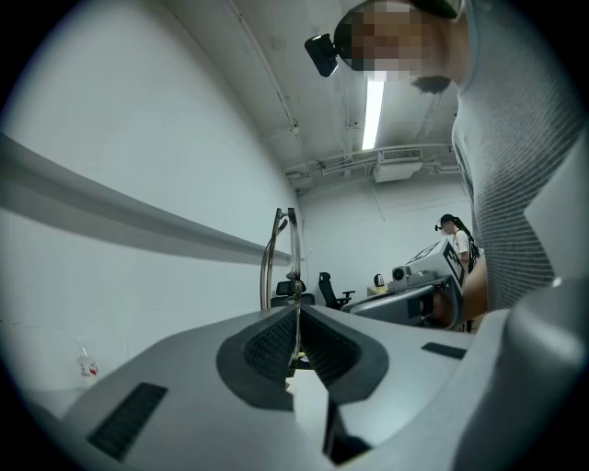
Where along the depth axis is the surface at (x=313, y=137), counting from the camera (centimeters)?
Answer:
213.0cm.
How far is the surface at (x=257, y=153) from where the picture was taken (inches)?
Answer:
60.6in.
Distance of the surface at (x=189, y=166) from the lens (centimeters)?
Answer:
60.7cm.
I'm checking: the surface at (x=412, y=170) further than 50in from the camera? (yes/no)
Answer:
Yes.
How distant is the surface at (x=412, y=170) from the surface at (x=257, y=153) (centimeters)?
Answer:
292.0cm.
